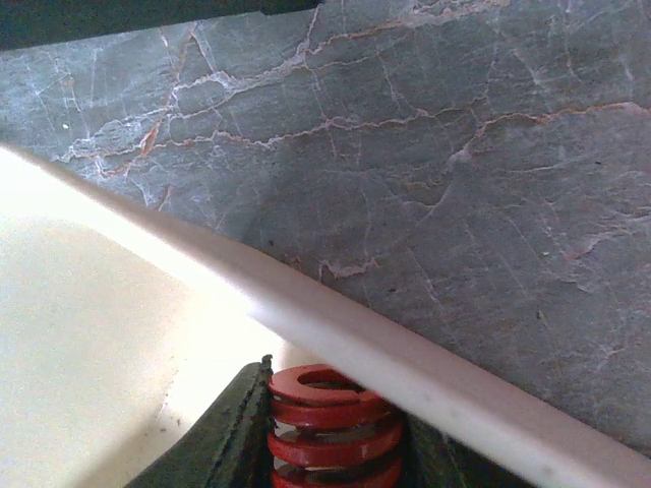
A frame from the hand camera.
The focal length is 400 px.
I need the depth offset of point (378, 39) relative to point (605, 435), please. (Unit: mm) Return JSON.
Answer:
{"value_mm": 20}
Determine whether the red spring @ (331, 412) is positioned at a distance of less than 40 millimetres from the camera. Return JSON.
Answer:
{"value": false}
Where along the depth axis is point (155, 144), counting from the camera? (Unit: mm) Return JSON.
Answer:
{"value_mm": 130}
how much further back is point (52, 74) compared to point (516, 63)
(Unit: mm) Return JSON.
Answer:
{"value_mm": 36}
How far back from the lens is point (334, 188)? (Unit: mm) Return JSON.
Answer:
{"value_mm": 115}
